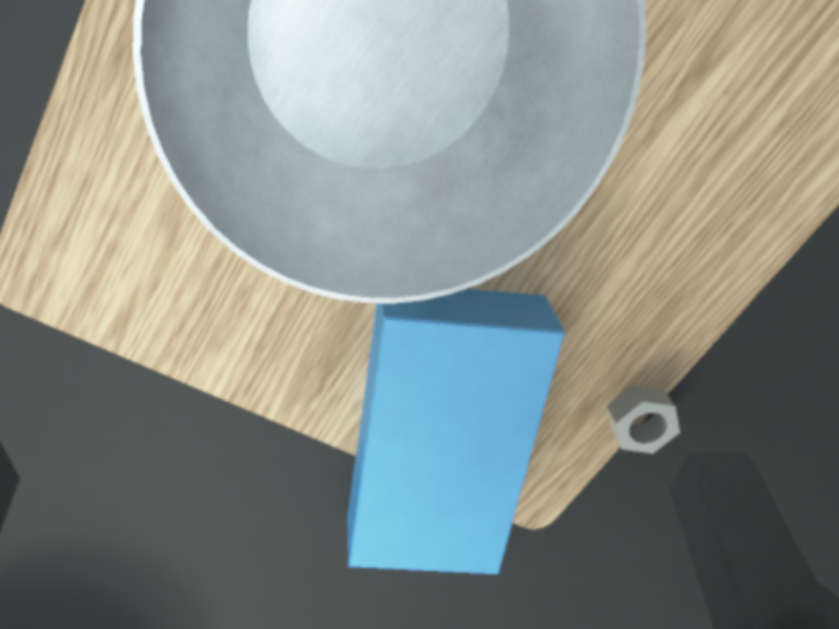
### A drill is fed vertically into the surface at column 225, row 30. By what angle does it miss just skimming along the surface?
roughly 42°

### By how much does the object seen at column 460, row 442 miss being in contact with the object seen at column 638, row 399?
roughly 40 mm

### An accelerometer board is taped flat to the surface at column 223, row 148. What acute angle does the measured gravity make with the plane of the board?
roughly 25°

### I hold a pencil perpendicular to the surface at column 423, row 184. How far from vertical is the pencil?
roughly 48°

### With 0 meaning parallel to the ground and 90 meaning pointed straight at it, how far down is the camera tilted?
roughly 61°

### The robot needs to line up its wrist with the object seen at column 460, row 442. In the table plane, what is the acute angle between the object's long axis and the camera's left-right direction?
roughly 82°

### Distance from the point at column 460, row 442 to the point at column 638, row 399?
roughly 82 mm

